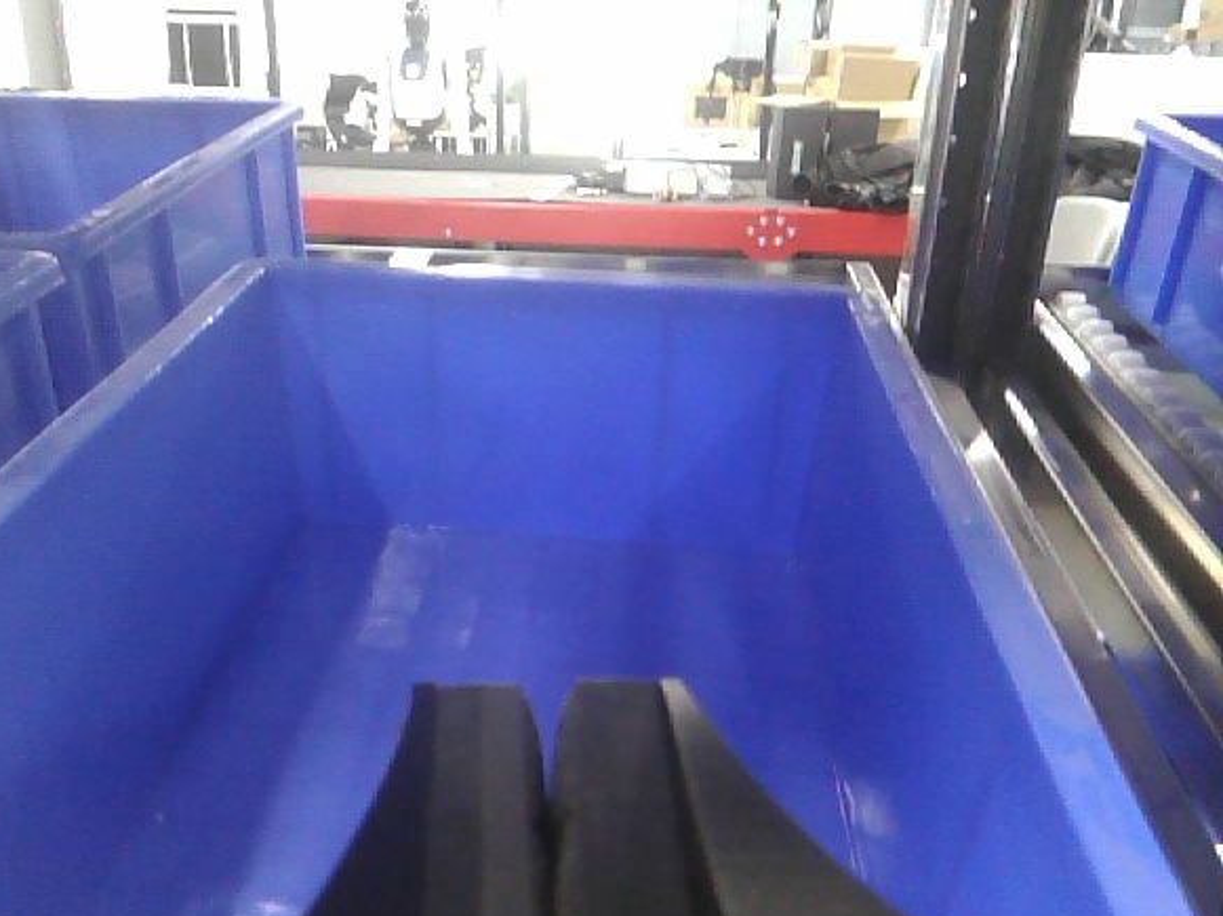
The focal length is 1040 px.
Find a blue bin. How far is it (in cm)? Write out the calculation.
Position in the image: (1169, 264)
Edges: (1167, 116), (1167, 344)
Apparent size = 344 − 116 = 228 px
Real size ≈ 20.4 cm
Distance from the camera = focal length × real size ÷ apparent size = 1040 × 20.4 ÷ 228 = 93.1 cm
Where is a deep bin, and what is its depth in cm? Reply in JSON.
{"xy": [365, 483], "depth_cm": 64.5}
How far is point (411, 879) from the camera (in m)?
0.081
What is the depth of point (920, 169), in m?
0.892
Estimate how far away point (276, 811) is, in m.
0.461
